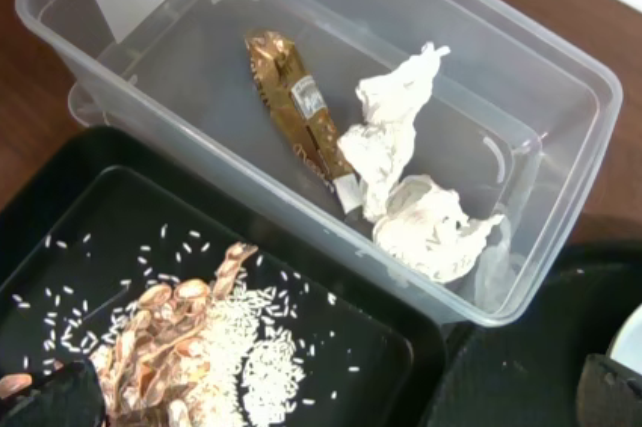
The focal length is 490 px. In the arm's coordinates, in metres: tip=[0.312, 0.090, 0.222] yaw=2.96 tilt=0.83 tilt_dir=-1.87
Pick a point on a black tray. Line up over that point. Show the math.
Black tray: pixel (109, 192)
Where the gripper would land: (291, 394)
Gap right in the picture ≈ -0.130 m
Gap up in the picture ≈ 0.128 m
Picture right, in the arm's axes = (cos(yaw), sin(yaw)) = (cos(2.96), sin(2.96)) = (-0.984, 0.181)
Picture up, in the arm's axes = (-sin(yaw), cos(yaw)) = (-0.181, -0.984)
Move = gap right · picture right + gap up · picture up = -0.130 · (-0.984, 0.181) + 0.128 · (-0.181, -0.984) = (0.105, -0.149) m
New position = tip + move = (0.312, 0.090) + (0.105, -0.149) = (0.417, -0.059) m
Length of the move = √(0.105² + (-0.149)²) = 0.182 m
Lined up before the move (within 0.02 m)? 0.182 ≥ 0.02, so no
